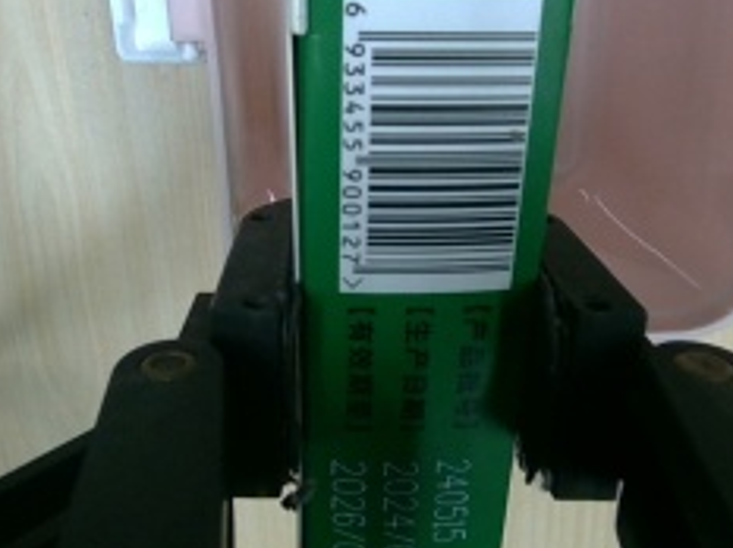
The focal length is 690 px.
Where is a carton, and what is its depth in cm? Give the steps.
Position in the image: (435, 168)
Endpoints: (297, 278), (536, 278)
Size in pixels = 536 - 297 = 239 px
Real size ≈ 2.8 cm
Depth = focal length * real size / size in pixels = 690 * 2.8 / 239 = 8.1 cm
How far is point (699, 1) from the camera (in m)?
0.226
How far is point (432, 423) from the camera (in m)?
0.085
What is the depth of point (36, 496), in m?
0.064
